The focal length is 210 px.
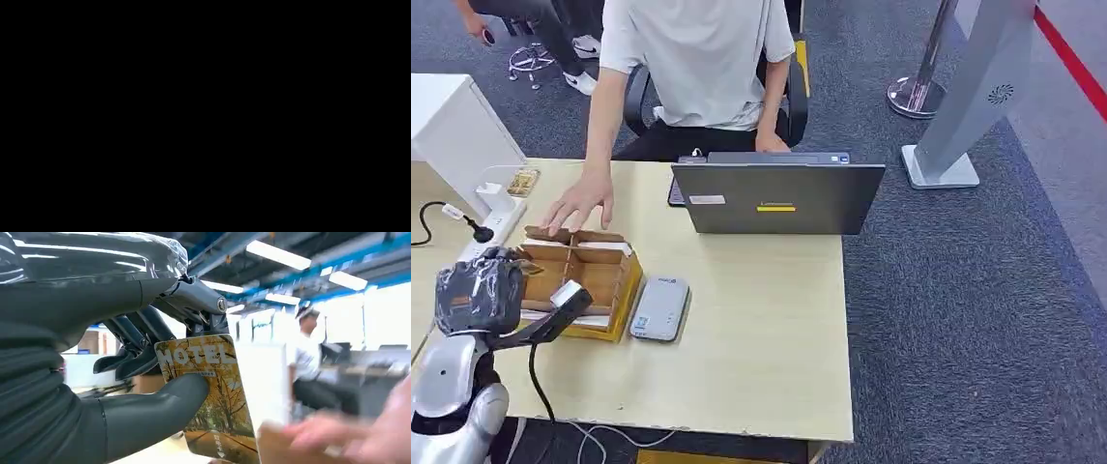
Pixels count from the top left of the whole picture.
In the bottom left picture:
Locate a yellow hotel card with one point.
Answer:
(211, 396)

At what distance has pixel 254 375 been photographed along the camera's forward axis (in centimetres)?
51.5

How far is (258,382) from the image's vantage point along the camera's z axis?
0.519m

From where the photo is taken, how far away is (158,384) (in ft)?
3.440

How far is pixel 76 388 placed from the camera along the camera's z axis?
1.356 metres
